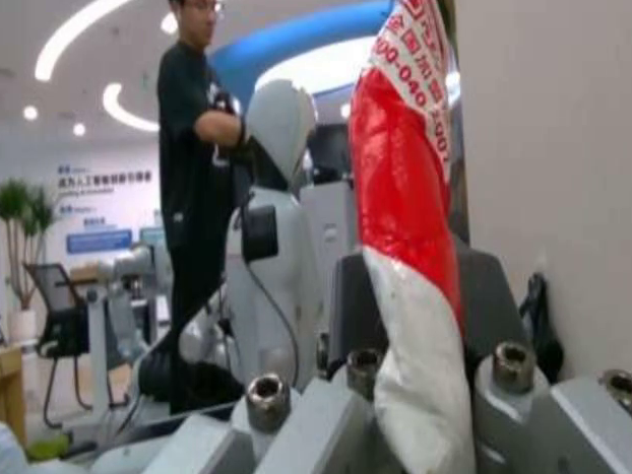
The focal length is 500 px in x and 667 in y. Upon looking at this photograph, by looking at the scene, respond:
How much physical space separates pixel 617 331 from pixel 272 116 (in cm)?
86.3

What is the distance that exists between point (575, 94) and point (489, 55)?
502 mm

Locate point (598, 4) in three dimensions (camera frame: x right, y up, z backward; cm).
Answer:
(58.7, 36.2, -96.7)

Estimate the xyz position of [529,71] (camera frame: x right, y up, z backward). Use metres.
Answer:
(0.582, 0.337, -1.284)

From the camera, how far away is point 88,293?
284.0 centimetres

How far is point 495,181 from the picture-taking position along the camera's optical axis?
1.565 meters

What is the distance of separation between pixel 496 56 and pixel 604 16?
0.543 m

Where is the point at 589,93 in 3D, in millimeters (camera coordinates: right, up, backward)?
(601, 236, -1024)

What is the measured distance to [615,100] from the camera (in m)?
0.937

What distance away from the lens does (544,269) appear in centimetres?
128.4

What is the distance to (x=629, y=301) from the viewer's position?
937 mm

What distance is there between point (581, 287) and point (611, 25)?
1.458 ft

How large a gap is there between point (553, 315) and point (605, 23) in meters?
0.571

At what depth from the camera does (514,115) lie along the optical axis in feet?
4.579

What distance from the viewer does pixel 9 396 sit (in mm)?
2478

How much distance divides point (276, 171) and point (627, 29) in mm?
786

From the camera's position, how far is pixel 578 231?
1.103 metres

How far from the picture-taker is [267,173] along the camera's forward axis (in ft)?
4.043
